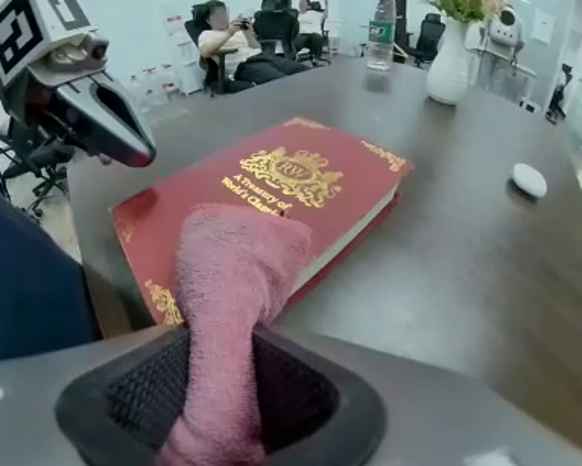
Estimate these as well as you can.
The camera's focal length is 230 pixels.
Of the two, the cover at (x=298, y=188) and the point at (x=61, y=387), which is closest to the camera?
The point at (x=61, y=387)
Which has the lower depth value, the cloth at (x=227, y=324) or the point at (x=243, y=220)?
The cloth at (x=227, y=324)
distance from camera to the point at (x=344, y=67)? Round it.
About 72 centimetres
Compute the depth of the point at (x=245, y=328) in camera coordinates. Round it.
About 10 centimetres
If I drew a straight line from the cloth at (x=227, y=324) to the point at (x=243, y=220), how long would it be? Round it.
About 5 centimetres
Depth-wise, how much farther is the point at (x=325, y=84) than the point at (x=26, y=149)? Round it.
About 45 centimetres
